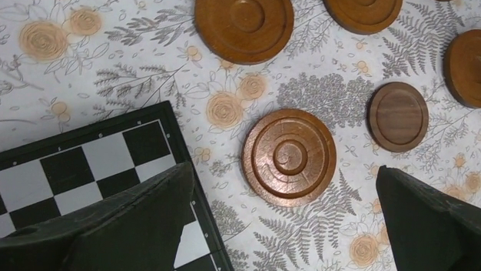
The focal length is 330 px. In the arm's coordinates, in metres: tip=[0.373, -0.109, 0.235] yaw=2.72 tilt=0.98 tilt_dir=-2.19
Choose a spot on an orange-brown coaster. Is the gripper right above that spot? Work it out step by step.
Orange-brown coaster: at (242, 10)
Where the gripper would land: (228, 166)
Gap right in the picture ≈ 0.009 m
Gap up in the picture ≈ 0.172 m
Picture right, in the arm's axes = (cos(yaw), sin(yaw)) = (cos(2.72), sin(2.72)) = (-0.912, 0.409)
Picture up, in the arm's axes = (-sin(yaw), cos(yaw)) = (-0.409, -0.912)
Move = gap right × picture right + gap up × picture up = 0.009 × (-0.912, 0.409) + 0.172 × (-0.409, -0.912) = (-0.079, -0.153) m
New position = tip + move = (0.373, -0.109) + (-0.079, -0.153) = (0.294, -0.262) m
Distance to move = √((-0.079)² + (-0.153)²) = 0.172 m
Lined up (within 0.02 m)? 0.172 ≥ 0.02, so no
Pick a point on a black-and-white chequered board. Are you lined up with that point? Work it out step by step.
Black-and-white chequered board: at (29, 184)
Where the gripper would land: (228, 166)
Gap right in the picture ≈ -0.177 m
Gap up in the picture ≈ -0.016 m
Picture right, in the arm's axes = (cos(yaw), sin(yaw)) = (cos(2.72), sin(2.72)) = (-0.912, 0.409)
Picture up, in the arm's axes = (-sin(yaw), cos(yaw)) = (-0.409, -0.912)
Move = gap right × picture right + gap up × picture up = -0.177 × (-0.912, 0.409) + (-0.016) × (-0.409, -0.912) = (0.168, -0.058) m
New position = tip + move = (0.373, -0.109) + (0.168, -0.058) = (0.541, -0.167) m
Distance to move = √(0.168² + (-0.058)²) = 0.178 m
Lined up (within 0.02 m)? 0.178 ≥ 0.02, so no
